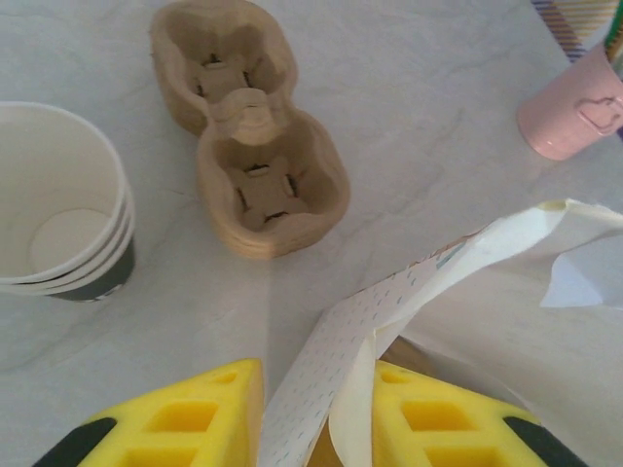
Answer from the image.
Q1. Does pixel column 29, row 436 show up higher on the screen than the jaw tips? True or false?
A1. False.

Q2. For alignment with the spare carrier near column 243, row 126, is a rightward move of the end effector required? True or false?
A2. false

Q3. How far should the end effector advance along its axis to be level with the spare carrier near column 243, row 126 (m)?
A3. 0.223m or so.

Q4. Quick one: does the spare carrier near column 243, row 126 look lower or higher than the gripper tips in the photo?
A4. The spare carrier near column 243, row 126 is higher in the photo.

